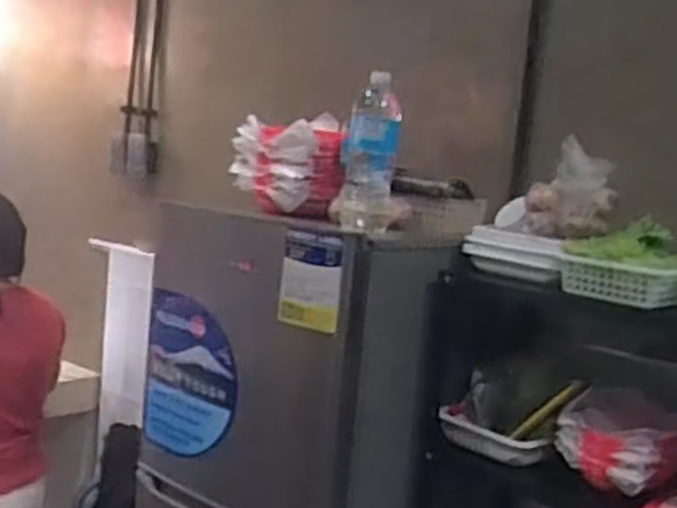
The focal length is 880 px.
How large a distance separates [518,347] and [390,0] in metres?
0.801

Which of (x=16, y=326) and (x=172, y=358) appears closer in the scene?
(x=172, y=358)

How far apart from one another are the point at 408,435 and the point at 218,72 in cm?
113.5

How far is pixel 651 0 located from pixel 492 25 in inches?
13.68

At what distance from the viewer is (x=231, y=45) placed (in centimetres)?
215.5

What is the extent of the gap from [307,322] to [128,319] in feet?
4.142

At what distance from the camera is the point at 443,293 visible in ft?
4.886

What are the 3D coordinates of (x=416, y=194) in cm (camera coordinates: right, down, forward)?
(13.8, -10.5, 155.6)

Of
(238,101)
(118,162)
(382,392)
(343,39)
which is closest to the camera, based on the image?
(382,392)

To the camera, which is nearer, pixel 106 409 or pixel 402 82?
pixel 402 82

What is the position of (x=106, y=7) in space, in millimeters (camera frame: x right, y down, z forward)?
(-680, -723, 2554)

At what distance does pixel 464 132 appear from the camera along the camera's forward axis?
1846 millimetres

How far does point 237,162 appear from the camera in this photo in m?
1.600

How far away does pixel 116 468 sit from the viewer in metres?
2.199

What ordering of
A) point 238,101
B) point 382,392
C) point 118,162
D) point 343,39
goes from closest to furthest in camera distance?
point 382,392 < point 343,39 < point 238,101 < point 118,162

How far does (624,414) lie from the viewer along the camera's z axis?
164.2 centimetres

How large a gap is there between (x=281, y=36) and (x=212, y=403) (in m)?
0.931

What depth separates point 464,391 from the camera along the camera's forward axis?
1541 millimetres

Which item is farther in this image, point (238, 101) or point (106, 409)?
point (106, 409)

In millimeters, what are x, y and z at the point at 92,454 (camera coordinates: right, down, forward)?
(-717, 584, 2534)

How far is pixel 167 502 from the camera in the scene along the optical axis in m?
1.590

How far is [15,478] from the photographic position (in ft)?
6.948

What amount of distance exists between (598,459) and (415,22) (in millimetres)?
988
